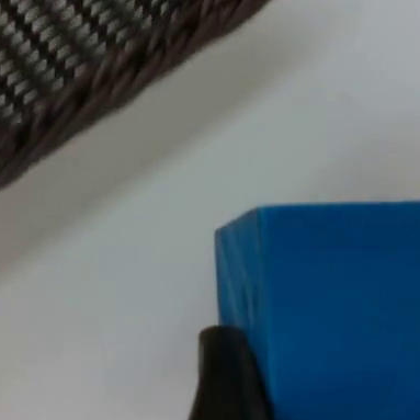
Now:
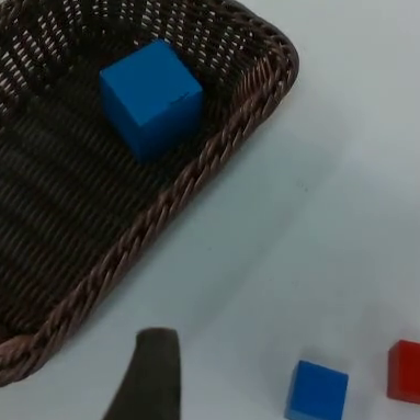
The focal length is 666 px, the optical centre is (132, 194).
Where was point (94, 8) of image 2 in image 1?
out of view
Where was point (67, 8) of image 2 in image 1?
out of view
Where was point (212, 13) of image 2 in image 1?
out of view
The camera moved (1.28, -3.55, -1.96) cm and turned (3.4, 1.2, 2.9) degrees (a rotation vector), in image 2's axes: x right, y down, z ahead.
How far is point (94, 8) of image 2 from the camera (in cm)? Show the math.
Match in image 1: out of view, so can't triangulate
Estimated depth ≈ 51.1 cm
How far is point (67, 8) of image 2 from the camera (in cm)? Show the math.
Match in image 1: out of view, so can't triangulate
Estimated depth ≈ 49.6 cm
